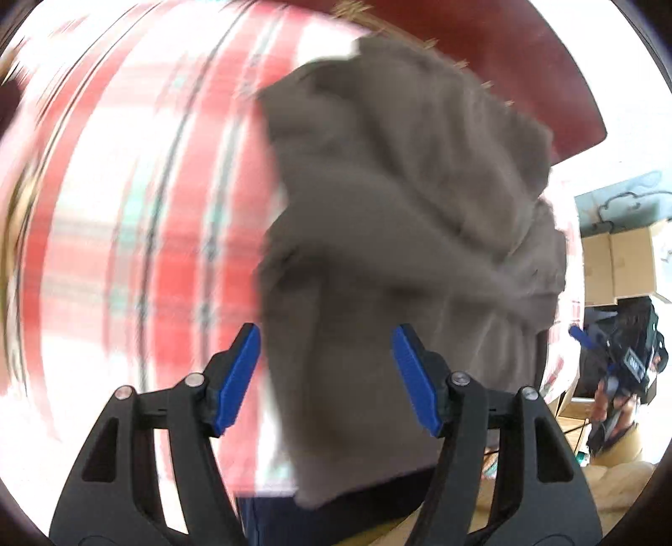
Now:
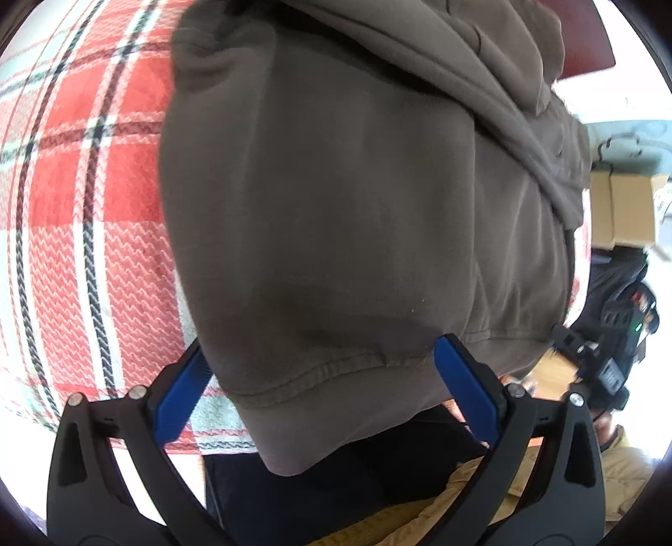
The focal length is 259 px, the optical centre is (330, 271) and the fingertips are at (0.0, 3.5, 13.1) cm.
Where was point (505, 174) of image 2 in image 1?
[473, 318]
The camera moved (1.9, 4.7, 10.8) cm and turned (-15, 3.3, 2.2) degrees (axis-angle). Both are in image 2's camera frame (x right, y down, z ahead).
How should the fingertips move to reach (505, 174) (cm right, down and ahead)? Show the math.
In image 1: (473, 318)
Lens distortion: too large to triangulate
Estimated depth ≈ 15.6 cm
Right of the camera ≈ 13.5 cm
Down from the camera ≈ -7.4 cm
From the fingertips = (right, down, depth) − fingertips = (13.5, -7.4, 15.6) − (0.0, 3.5, 13.1) = (13.5, -10.9, 2.5) cm
Between the fingers? no
